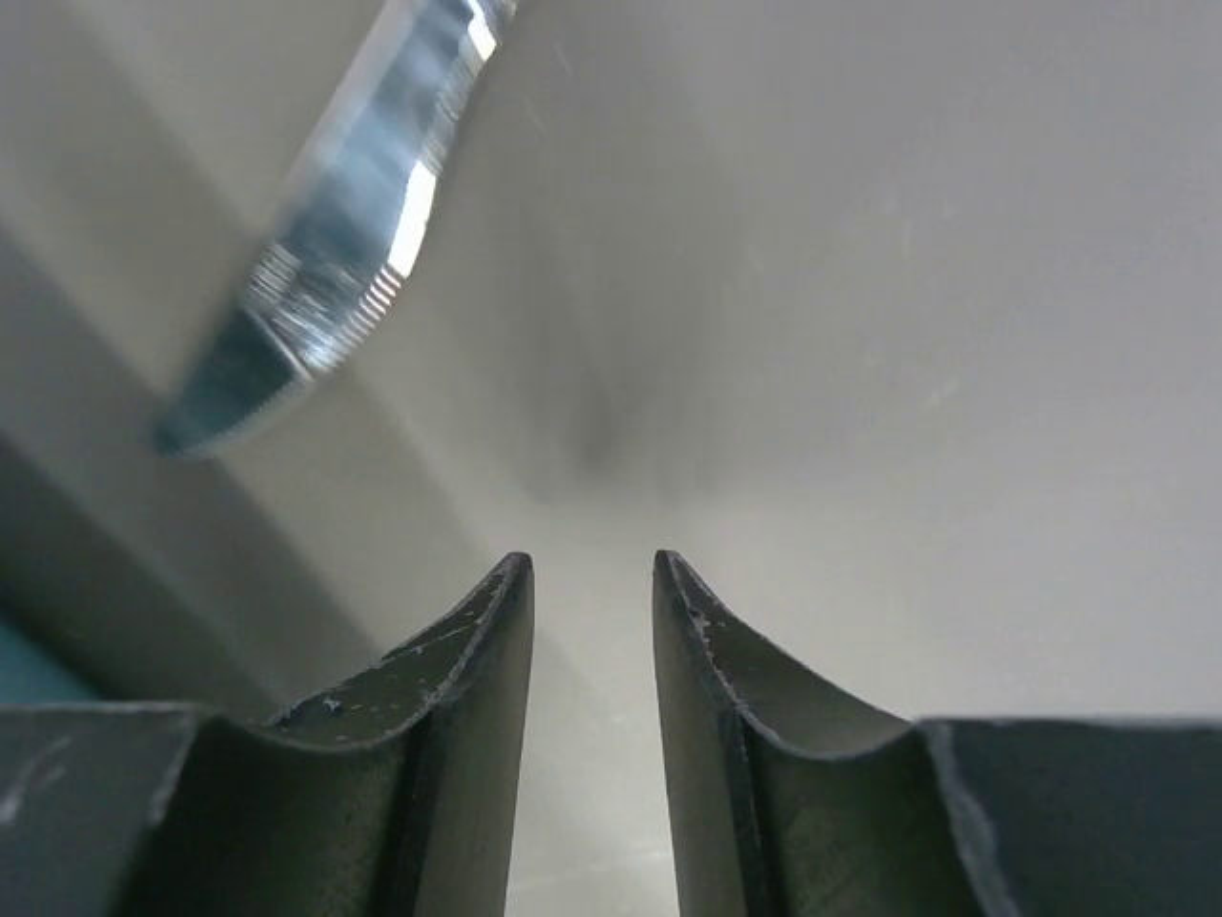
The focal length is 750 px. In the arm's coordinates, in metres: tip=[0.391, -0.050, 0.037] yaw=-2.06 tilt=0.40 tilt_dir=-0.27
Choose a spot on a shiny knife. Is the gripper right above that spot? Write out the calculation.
Shiny knife: pixel (337, 258)
Where the gripper would land: (600, 518)
Offset right in the picture ~ -0.049 m
Offset up in the picture ~ 0.056 m
Picture right, in the arm's axes = (cos(yaw), sin(yaw)) = (cos(-2.06), sin(-2.06)) = (-0.470, -0.883)
Picture up, in the arm's axes = (-sin(yaw), cos(yaw)) = (0.883, -0.470)
Move = offset right * picture right + offset up * picture up = -0.049 * (-0.470, -0.883) + 0.056 * (0.883, -0.470) = (0.072, 0.017) m
New position = tip + move = (0.391, -0.050) + (0.072, 0.017) = (0.463, -0.033) m
Length of the move = sqrt(0.072**2 + 0.017**2) = 0.074 m
Lined up (within 0.02 m)? 0.074 >= 0.02, so no
